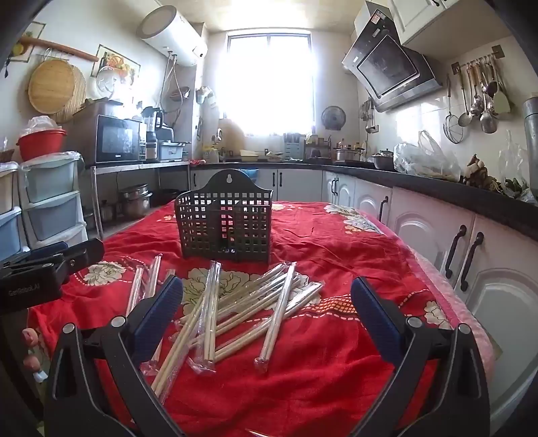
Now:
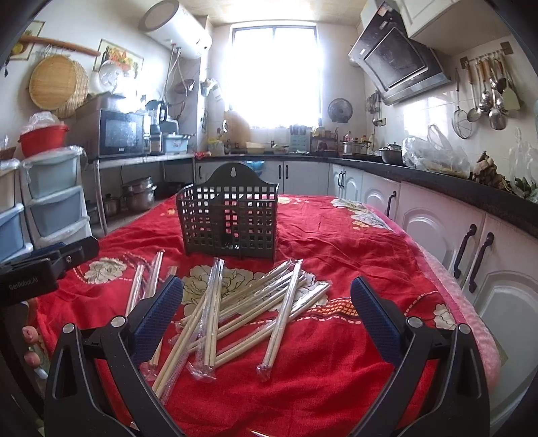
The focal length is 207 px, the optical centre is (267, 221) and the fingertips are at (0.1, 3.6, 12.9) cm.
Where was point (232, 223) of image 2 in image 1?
[228, 227]
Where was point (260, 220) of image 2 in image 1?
[255, 224]
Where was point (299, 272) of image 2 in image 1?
[293, 273]
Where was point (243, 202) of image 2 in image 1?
[239, 207]
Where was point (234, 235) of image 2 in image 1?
[230, 239]
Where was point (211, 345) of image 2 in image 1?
[210, 340]
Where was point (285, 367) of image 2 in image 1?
[281, 361]
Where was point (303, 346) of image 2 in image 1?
[298, 341]
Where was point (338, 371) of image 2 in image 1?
[332, 364]
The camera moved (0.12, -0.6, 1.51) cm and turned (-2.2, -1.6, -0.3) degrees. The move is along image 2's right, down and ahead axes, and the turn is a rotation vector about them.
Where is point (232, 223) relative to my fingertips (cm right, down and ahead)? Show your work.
Same point in image 1: (228, 227)
Lens distortion: small
Without the rotation = (228, 227) rotated by (2.2, 1.6, 0.3) degrees = (234, 219)
Disparity in y = 219 - 223 = -4 px, too small to triangulate
Estimated depth: about 35.0 cm
Right of the camera = (x - centre x) * depth / focal length = (232 - 267) * 35.0 / 207 = -5.9 cm
Down from the camera = (y - centre y) * depth / focal length = (223 - 221) * 35.0 / 207 = 0.3 cm
From the fingertips = (right, down, depth) - fingertips = (-5.9, 0.3, 35.0) - (0.1, 3.6, 12.9) = (-6.0, -3.3, 22.1) cm
Between the fingers? no
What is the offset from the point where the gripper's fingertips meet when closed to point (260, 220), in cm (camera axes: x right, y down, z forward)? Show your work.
Same point in image 1: (255, 224)
Lens distortion: small
Without the rotation = (255, 224) rotated by (2.2, 1.6, 0.3) degrees = (261, 216)
Disparity in y = 216 - 220 = -4 px, too small to triangulate
Estimated depth: about 34.0 cm
Right of the camera = (x - centre x) * depth / focal length = (260 - 267) * 34.0 / 207 = -1.1 cm
Down from the camera = (y - centre y) * depth / focal length = (220 - 221) * 34.0 / 207 = -0.2 cm
From the fingertips = (right, down, depth) - fingertips = (-1.1, -0.2, 34.0) - (0.1, 3.6, 12.9) = (-1.2, -3.8, 21.1) cm
Between the fingers? no
